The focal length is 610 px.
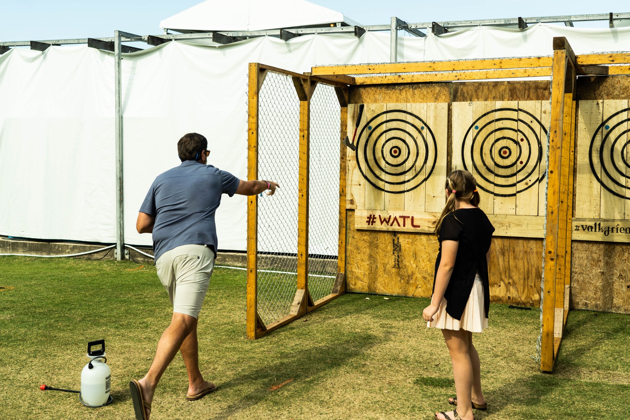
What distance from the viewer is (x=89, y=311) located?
227 inches

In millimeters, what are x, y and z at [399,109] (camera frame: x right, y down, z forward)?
(907, -1079, 6450)

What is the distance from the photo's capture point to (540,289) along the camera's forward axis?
19.7 ft

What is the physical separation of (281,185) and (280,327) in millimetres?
2876

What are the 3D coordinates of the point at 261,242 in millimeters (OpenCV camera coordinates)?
(-692, 419, 7957)

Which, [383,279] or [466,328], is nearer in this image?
[466,328]

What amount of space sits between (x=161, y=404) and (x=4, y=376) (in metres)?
1.22

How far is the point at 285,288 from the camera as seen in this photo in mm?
6930

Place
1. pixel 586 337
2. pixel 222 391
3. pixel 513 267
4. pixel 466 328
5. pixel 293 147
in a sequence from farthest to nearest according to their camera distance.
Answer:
1. pixel 293 147
2. pixel 513 267
3. pixel 586 337
4. pixel 222 391
5. pixel 466 328

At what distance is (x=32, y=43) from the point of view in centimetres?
878

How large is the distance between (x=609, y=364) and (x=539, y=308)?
1.65m

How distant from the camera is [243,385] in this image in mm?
3912

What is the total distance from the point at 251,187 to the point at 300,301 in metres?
2.11

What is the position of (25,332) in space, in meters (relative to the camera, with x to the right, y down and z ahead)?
(-2.37, 1.01, 5.05)

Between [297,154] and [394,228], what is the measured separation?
1970 mm

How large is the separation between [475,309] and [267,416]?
1309 millimetres

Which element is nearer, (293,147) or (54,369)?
(54,369)

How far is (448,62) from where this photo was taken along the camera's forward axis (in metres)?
5.53

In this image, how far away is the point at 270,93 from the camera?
7973mm

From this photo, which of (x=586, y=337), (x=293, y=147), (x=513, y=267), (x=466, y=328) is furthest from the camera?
(x=293, y=147)

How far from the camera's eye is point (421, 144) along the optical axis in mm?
6394

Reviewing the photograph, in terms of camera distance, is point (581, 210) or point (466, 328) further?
point (581, 210)

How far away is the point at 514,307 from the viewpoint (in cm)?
596
